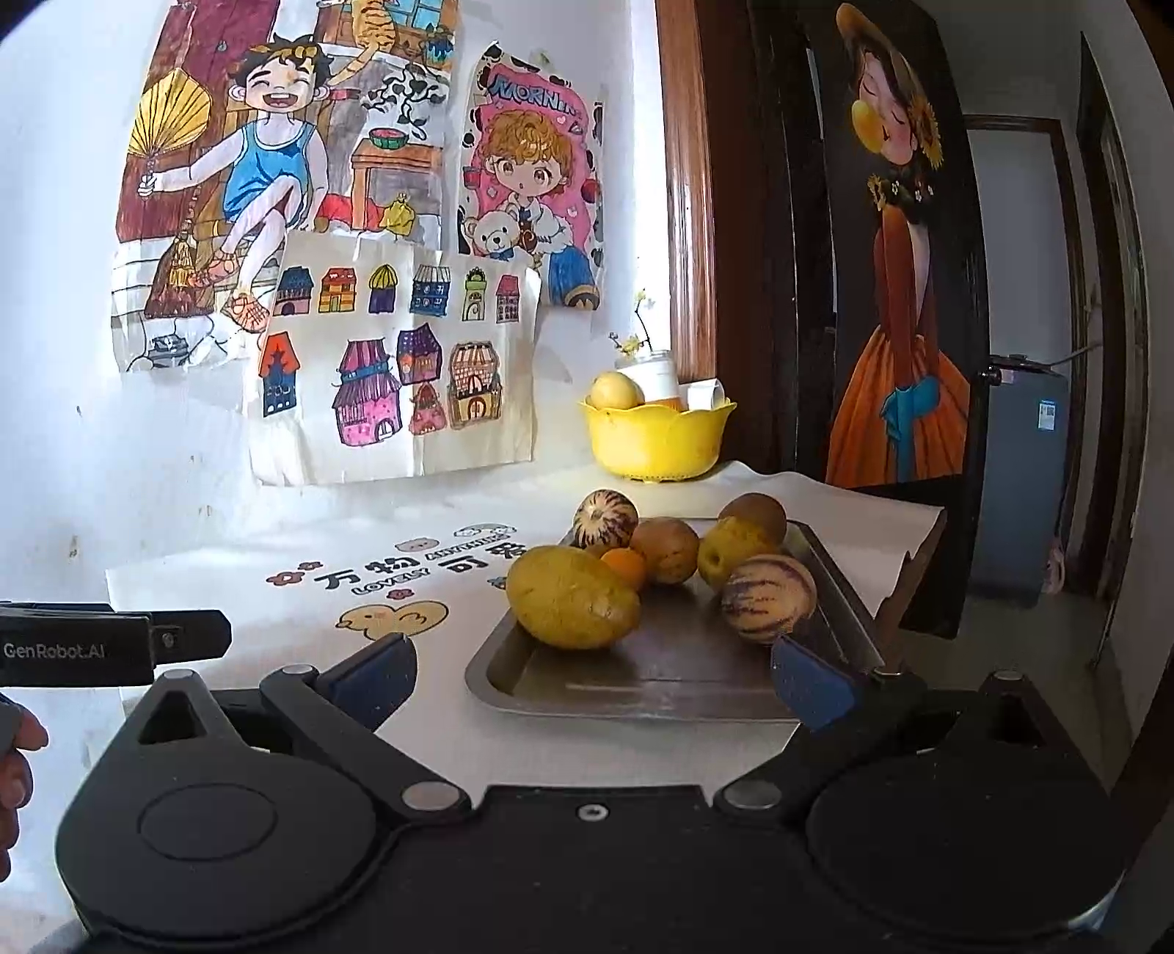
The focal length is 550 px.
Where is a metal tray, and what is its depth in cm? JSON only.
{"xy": [687, 667], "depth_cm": 26.3}
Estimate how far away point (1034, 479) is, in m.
1.39
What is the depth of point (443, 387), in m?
0.59
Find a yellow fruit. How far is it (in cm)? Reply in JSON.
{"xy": [564, 597], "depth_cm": 26.6}
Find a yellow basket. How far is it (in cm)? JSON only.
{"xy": [650, 442], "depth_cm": 64.8}
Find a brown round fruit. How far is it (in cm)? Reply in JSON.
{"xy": [768, 594], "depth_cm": 26.2}
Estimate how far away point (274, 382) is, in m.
0.46
